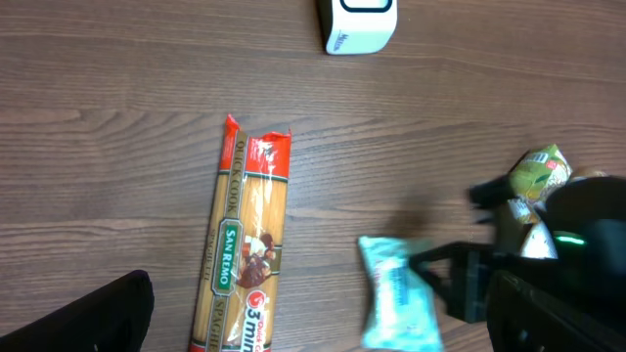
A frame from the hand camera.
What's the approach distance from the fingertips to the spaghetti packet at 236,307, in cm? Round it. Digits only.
16
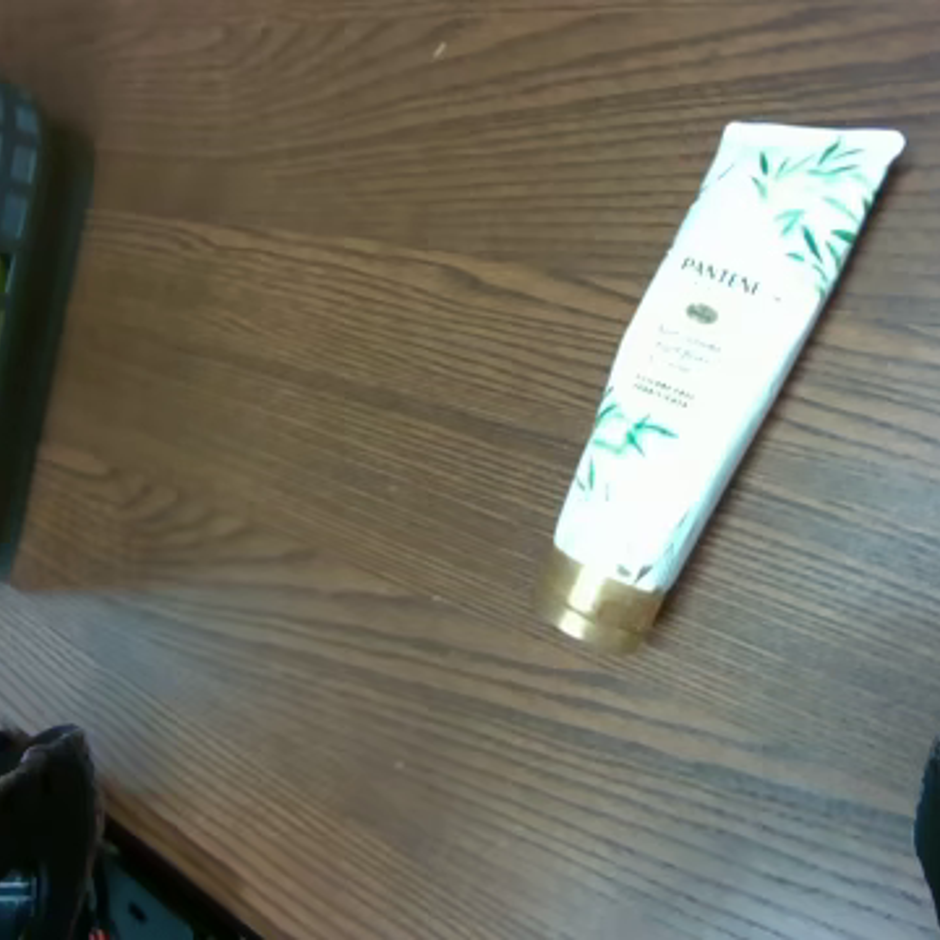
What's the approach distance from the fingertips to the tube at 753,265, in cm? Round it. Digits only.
24
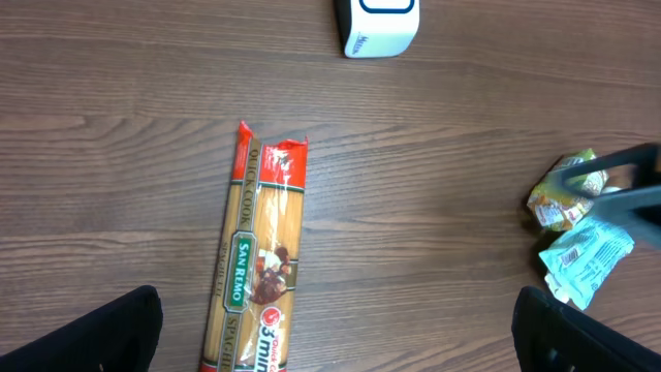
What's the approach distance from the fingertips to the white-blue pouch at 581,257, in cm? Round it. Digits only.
26
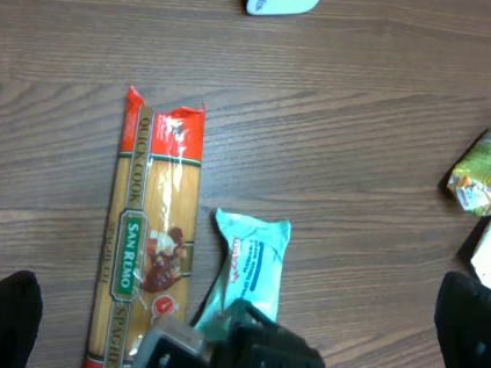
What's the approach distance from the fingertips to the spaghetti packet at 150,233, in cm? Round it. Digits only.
21
